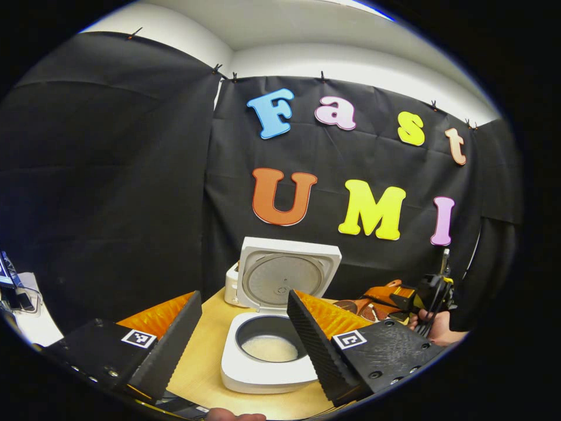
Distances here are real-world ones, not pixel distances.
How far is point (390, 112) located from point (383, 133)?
173 millimetres

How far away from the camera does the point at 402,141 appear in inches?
30.51

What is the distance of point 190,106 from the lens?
2.348 feet

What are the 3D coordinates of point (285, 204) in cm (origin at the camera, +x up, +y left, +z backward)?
(3.0, -2.5, -90.1)

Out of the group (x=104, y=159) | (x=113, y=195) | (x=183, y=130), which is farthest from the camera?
(x=183, y=130)

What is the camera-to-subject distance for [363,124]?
81.3cm

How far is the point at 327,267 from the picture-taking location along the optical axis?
400 millimetres

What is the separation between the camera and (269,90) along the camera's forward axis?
0.855m

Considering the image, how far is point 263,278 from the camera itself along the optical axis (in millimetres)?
402

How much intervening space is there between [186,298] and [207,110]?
1.029 meters

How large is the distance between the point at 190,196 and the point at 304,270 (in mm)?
693

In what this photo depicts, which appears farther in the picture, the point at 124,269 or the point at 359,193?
the point at 359,193

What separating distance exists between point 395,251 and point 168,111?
132.6 cm

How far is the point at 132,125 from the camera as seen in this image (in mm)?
491

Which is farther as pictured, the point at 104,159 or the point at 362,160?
the point at 362,160

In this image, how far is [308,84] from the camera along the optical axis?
0.822m

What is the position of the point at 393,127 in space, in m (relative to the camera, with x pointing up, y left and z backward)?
(0.495, -0.628, -0.777)

